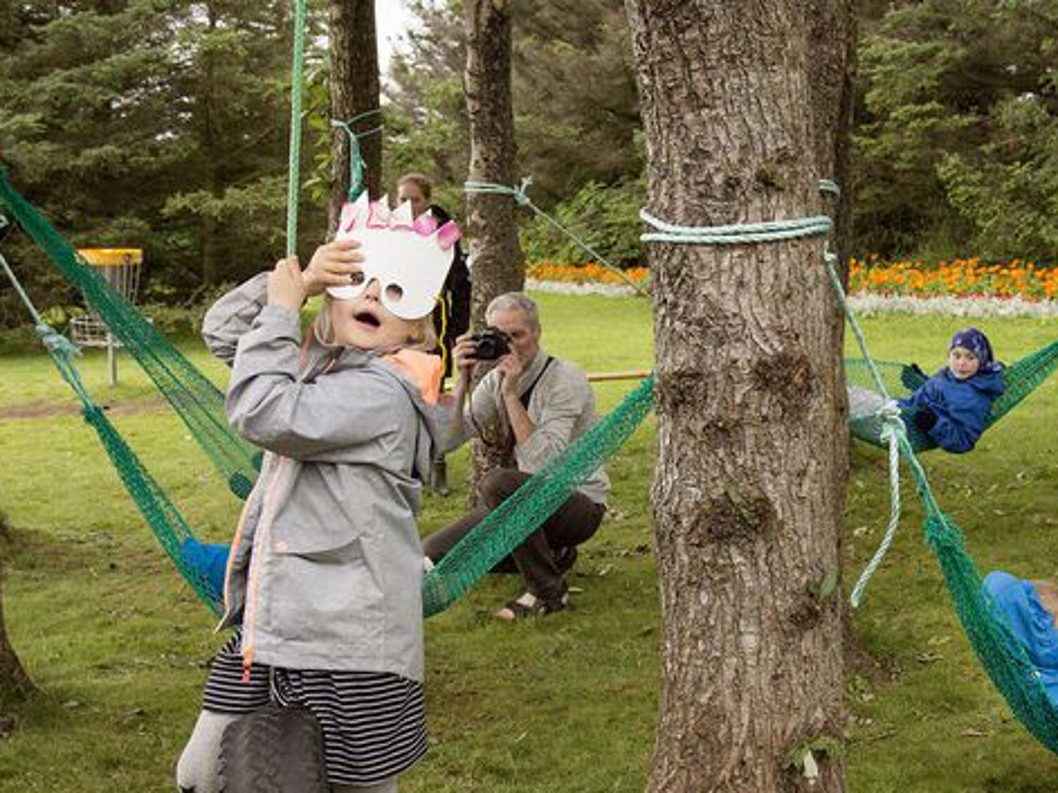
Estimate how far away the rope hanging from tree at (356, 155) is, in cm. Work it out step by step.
Edge pixels: (353, 114), (368, 191)
Real span ≈ 31.8 cm
Span in the image = sqrt((368 - 353)^2 + (191 - 114)^2) = 78 px
Focal length ≈ 1510 px
Depth = focal length * real span / span in the image = 1510 * 31.8 / 78 = 615.6 cm
